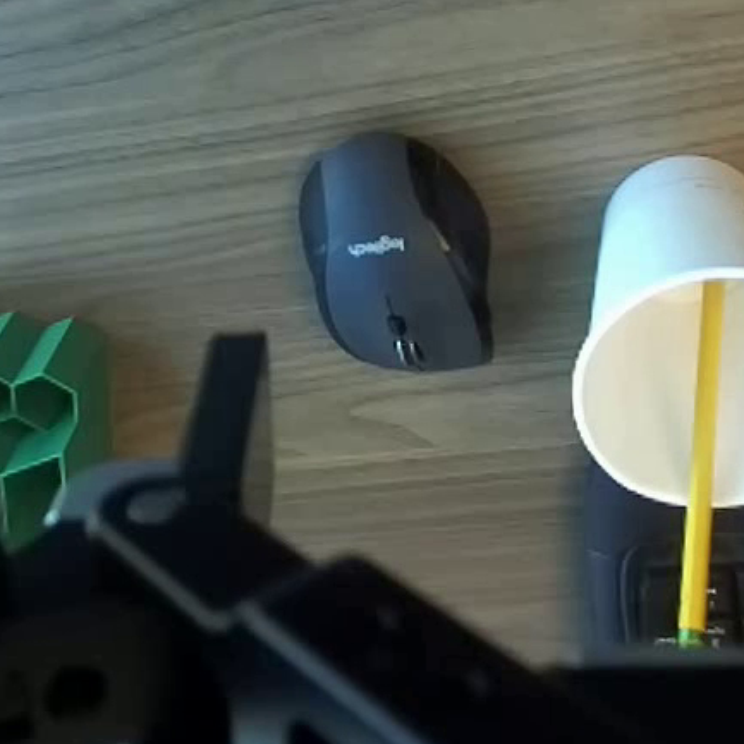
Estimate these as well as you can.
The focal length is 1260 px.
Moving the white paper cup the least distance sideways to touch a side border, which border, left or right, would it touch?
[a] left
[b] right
[b]
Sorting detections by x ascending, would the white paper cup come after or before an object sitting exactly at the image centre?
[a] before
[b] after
[b]
